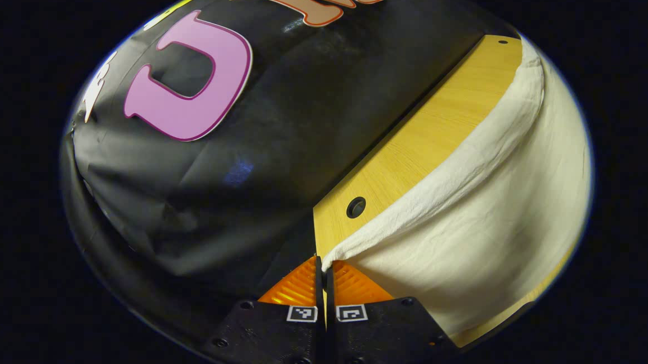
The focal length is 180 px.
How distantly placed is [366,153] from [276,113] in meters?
0.242

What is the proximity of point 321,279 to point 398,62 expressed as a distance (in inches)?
18.32

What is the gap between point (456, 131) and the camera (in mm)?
248

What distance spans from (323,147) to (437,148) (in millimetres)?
236

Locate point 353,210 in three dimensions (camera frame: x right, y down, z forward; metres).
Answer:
(0.062, 0.067, 0.367)

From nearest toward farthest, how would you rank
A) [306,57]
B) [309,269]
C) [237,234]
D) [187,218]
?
1. [309,269]
2. [306,57]
3. [187,218]
4. [237,234]

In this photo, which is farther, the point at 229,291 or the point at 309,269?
the point at 229,291

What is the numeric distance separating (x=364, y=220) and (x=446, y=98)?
14.57 inches

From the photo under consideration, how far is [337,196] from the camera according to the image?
1.446 ft

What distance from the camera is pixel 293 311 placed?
0.191 ft

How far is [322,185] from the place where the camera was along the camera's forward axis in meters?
0.446

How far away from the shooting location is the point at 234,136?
31.3 centimetres

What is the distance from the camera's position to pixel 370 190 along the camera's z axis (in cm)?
36.2

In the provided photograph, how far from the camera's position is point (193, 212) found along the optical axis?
35.0 centimetres

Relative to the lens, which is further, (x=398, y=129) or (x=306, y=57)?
(x=398, y=129)

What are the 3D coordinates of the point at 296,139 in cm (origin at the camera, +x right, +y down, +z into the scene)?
(-5.7, -9.9, 35.6)

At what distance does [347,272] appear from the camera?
0.105 m

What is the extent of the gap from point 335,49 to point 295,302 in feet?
1.368

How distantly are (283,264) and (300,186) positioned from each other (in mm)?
313

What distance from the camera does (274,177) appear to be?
15.35 inches

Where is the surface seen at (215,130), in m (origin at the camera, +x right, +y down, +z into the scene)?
(-0.213, -0.113, 0.292)

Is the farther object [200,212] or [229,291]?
[229,291]

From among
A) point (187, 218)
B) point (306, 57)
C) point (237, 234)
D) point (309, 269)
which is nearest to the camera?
point (309, 269)
